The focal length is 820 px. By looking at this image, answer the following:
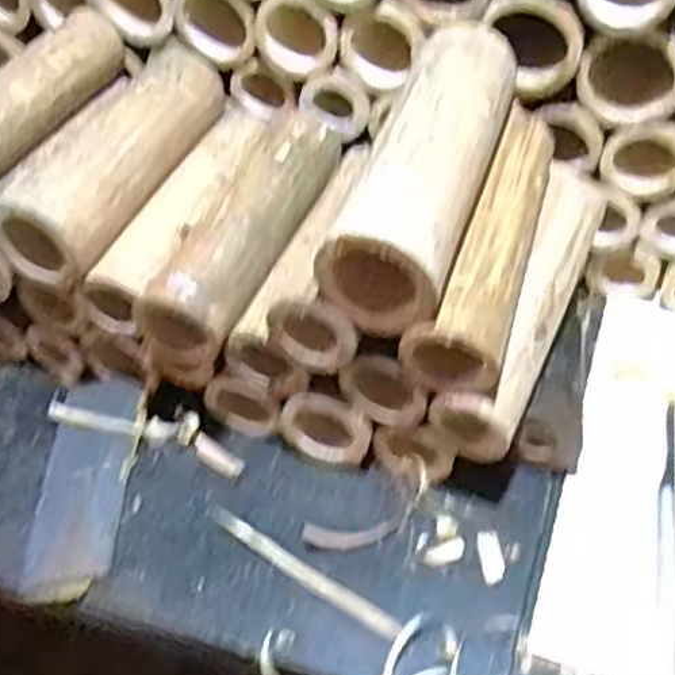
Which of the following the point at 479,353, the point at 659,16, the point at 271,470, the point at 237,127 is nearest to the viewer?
the point at 479,353

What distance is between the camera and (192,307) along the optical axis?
41.9 centimetres

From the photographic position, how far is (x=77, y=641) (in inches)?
38.50

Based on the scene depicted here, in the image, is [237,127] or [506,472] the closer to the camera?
[506,472]

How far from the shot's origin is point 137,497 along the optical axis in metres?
0.470

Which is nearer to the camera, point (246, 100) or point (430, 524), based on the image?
point (430, 524)

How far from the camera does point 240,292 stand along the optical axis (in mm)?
443

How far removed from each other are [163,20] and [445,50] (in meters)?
0.198

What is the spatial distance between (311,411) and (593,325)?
221 mm

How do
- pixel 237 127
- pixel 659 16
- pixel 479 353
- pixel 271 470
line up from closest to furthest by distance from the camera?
1. pixel 479 353
2. pixel 659 16
3. pixel 271 470
4. pixel 237 127

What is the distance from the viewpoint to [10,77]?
0.493 m

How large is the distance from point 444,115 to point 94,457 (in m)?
0.279

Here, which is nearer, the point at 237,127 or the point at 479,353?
the point at 479,353

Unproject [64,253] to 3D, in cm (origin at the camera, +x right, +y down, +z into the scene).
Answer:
(-14.8, -4.5, 44.5)

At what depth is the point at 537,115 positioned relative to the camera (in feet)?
1.608

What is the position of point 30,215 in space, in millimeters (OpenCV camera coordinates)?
(-159, -63, 426)

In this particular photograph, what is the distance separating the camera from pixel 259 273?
0.458 metres

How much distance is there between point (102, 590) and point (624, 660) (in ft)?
0.910

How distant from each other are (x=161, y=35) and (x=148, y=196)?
12.1 centimetres

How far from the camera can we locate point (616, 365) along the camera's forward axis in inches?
20.92

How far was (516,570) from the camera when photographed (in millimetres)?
428

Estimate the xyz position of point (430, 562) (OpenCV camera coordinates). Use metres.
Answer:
(0.049, 0.119, 0.434)

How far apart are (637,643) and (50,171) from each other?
0.409 m
